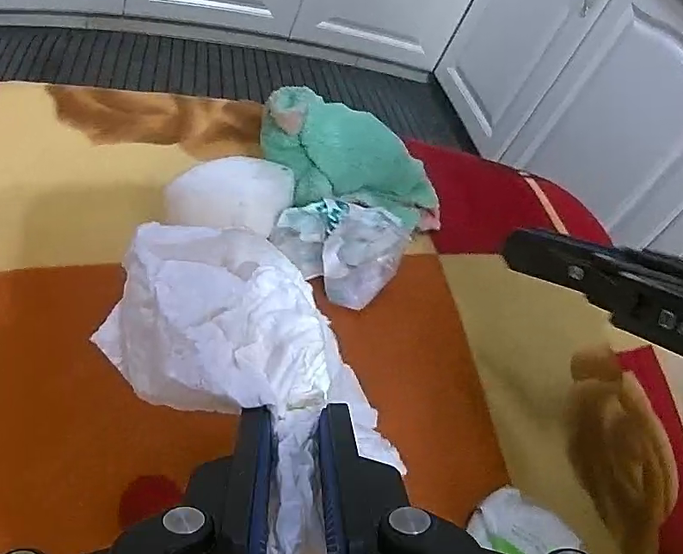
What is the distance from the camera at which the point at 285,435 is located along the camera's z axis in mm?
121

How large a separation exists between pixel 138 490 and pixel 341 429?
10.9cm

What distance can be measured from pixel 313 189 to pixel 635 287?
0.152 metres

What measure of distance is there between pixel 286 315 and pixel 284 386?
2.1 centimetres

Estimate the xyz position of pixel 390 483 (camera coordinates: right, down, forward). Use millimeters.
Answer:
(9, 38, 92)

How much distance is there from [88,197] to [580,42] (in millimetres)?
1104

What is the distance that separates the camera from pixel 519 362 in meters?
0.282

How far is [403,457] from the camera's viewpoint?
0.222 metres

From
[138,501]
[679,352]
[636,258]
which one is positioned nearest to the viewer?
[679,352]

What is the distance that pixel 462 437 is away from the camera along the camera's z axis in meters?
0.239

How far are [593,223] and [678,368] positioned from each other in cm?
14.1

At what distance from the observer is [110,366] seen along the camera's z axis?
197mm

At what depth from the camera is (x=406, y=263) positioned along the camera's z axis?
11.59 inches

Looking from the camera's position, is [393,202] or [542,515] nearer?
[542,515]

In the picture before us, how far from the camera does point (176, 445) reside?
0.189 metres

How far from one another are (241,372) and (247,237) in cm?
4.5

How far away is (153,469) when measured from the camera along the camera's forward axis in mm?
179

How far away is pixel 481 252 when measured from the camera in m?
0.326

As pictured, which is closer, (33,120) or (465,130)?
(33,120)

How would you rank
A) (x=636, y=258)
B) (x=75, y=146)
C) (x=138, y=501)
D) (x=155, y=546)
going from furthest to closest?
(x=75, y=146), (x=636, y=258), (x=138, y=501), (x=155, y=546)

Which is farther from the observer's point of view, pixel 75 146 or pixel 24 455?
pixel 75 146

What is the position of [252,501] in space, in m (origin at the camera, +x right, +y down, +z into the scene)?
(-0.015, 0.039, 0.085)

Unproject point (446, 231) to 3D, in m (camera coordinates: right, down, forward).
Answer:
(0.065, -0.028, 0.325)
